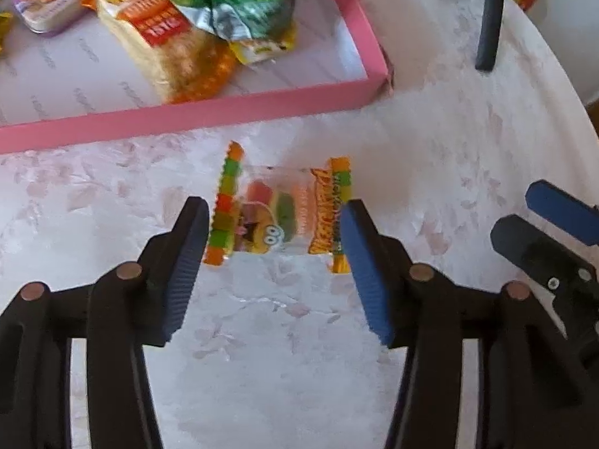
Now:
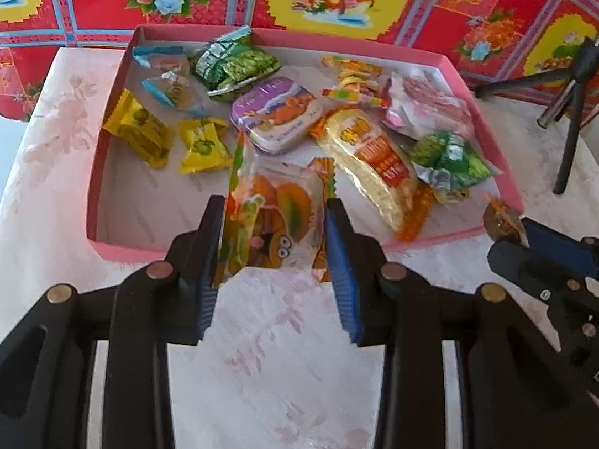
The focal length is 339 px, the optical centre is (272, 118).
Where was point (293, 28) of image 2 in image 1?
out of view
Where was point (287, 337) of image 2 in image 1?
[30, 236]
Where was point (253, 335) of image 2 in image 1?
[0, 231]
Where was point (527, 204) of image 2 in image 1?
[424, 77]
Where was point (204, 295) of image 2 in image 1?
on the gripper
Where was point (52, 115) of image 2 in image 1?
out of view
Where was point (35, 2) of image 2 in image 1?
out of view
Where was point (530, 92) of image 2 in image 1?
out of view
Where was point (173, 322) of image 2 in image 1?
on the gripper
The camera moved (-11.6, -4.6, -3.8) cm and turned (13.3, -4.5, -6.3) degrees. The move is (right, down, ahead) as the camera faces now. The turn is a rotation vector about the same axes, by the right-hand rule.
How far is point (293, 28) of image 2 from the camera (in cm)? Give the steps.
Match in image 1: out of view, so can't triangulate
Depth by eye ≈ 26.9 cm
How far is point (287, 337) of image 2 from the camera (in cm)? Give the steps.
Match in image 1: (30, 236)
Lens distortion: too large to triangulate
Depth by eye ≈ 15.1 cm
